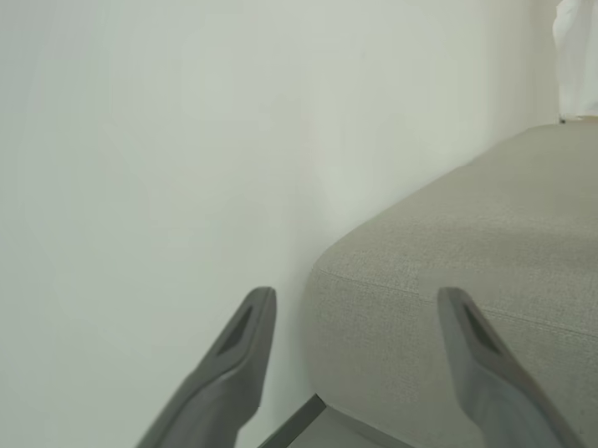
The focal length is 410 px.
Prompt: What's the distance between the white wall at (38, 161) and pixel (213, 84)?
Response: About 7.5 in apart.

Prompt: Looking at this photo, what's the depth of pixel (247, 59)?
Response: About 19.8 in.

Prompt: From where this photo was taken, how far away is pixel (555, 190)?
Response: Maybe 20.9 in.

